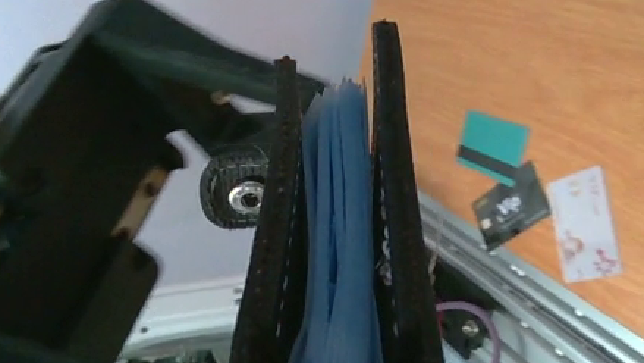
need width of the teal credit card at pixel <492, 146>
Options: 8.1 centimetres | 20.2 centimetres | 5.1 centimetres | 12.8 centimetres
5.1 centimetres

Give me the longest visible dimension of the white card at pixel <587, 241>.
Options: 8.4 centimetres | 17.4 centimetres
8.4 centimetres

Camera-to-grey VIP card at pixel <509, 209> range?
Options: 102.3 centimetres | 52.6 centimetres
52.6 centimetres

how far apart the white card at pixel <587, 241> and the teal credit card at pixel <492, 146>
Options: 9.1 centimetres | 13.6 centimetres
13.6 centimetres

